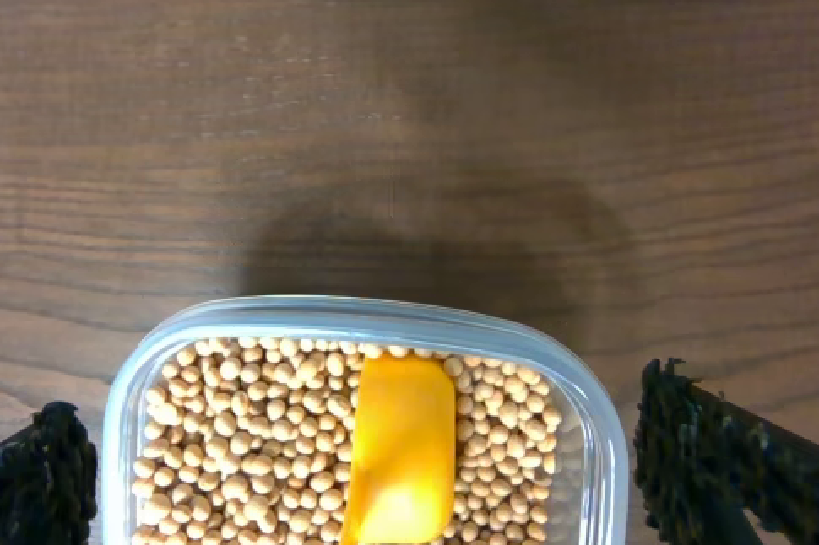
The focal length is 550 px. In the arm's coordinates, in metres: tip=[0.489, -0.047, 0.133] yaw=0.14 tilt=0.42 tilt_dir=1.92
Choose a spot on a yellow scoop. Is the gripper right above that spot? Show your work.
Yellow scoop: pixel (397, 513)
Going straight down, the gripper lands at: (370, 348)
Offset right in the picture ≈ 0.009 m
Offset up in the picture ≈ -0.047 m
Picture right, in the arm's axes = (cos(yaw), sin(yaw)) = (cos(0.14), sin(0.14)) = (0.990, 0.140)
Picture up, in the arm's axes = (-sin(yaw), cos(yaw)) = (-0.140, 0.990)
Move = offset right · picture right + offset up · picture up = 0.009 · (0.990, 0.140) + (-0.047) · (-0.140, 0.990) = (0.015, -0.045) m
Target = tip + move = (0.489, -0.047) + (0.015, -0.045) = (0.504, -0.092) m
Length of the move = √(0.015² + (-0.045)²) = 0.047 m
Lined up (within 0.02 m)? 0.047 ≥ 0.02, so no
